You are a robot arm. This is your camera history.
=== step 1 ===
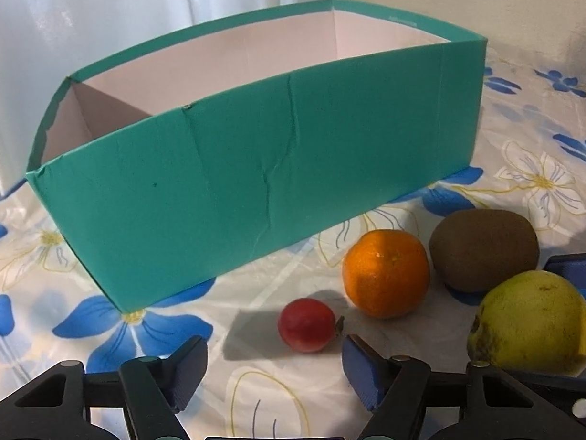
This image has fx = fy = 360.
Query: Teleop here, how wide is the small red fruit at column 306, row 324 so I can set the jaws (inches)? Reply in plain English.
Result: The true width of the small red fruit at column 306, row 324 is 1.1 in.
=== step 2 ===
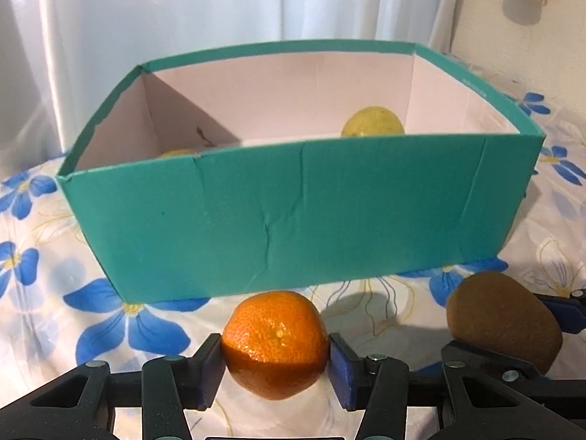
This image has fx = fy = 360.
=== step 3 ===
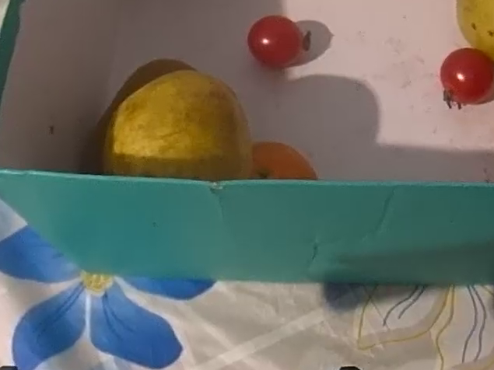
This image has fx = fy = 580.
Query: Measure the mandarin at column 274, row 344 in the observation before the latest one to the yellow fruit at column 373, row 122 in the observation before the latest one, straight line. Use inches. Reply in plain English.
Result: A straight line from the mandarin at column 274, row 344 in the observation before the latest one to the yellow fruit at column 373, row 122 in the observation before the latest one would be 9.1 in long.
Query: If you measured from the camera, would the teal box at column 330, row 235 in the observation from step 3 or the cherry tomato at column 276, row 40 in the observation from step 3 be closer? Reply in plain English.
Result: Of the cherry tomato at column 276, row 40 in the observation from step 3 and the teal box at column 330, row 235 in the observation from step 3, the one nearer the lens is the teal box.
